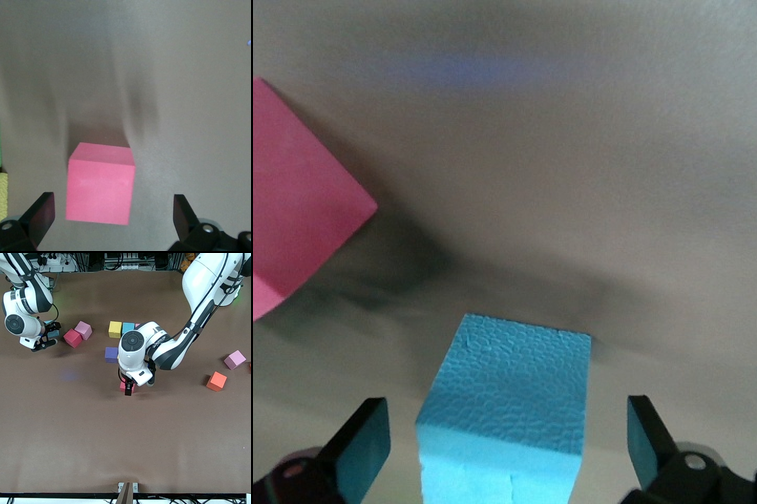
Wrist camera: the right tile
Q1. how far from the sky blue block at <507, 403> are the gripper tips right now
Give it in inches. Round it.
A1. 1

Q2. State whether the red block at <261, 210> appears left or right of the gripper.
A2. left

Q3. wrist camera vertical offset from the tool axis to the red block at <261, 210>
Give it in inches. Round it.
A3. up: 3

